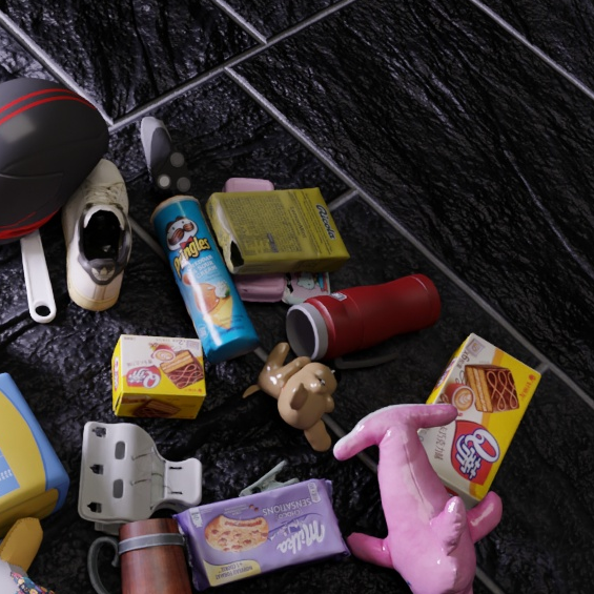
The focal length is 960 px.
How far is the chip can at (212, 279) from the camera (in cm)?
126.6
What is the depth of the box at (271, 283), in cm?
134.5
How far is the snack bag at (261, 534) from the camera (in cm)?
111.4
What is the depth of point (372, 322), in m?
1.241
